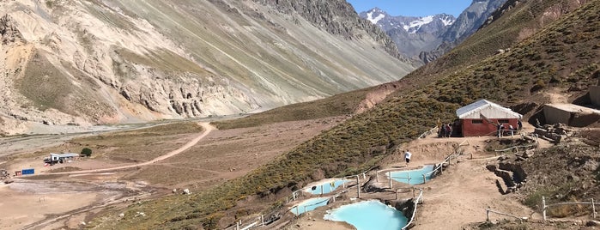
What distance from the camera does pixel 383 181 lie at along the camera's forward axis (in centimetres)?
2272

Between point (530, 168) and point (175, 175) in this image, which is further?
point (175, 175)

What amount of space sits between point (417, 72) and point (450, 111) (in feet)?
141

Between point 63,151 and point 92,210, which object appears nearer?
point 92,210

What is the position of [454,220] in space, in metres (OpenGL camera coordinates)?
(5.02, -3.45, -15.88)

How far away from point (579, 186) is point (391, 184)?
26.7 feet

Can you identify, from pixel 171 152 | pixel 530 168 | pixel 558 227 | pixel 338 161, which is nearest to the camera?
pixel 558 227

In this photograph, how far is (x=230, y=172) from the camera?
161 feet

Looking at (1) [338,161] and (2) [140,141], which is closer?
(1) [338,161]

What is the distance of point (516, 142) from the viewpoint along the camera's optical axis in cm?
2444

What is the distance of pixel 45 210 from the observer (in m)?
39.5

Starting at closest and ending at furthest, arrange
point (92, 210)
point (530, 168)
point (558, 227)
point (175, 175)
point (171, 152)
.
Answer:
point (558, 227), point (530, 168), point (92, 210), point (175, 175), point (171, 152)

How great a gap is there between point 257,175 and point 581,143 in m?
22.2

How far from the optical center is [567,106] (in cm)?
2731

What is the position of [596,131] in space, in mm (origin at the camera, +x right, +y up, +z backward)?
(12215, -688, -20078)

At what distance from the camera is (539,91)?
3312 centimetres

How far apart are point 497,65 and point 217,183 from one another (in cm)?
2648

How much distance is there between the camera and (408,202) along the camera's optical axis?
18297mm

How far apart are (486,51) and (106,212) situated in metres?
49.5

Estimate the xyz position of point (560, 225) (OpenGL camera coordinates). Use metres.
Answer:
(7.06, -3.00, -13.26)

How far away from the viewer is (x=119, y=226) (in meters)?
32.0

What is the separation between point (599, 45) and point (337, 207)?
1043 inches

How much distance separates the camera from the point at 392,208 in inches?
738
